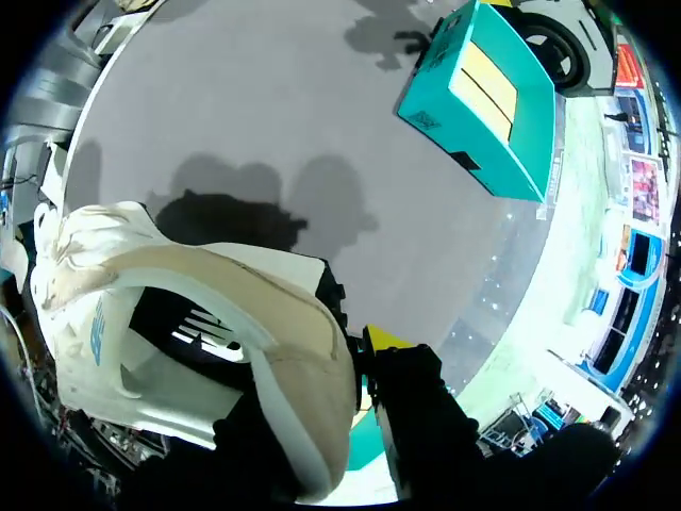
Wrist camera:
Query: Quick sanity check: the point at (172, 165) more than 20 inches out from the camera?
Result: no
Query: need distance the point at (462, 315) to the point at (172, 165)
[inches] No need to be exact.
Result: 26
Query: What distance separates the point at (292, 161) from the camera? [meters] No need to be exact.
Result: 0.31
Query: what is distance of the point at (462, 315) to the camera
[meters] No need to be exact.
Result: 0.48
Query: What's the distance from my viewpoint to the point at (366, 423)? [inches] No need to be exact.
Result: 18
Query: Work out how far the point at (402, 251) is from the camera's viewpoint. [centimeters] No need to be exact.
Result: 40
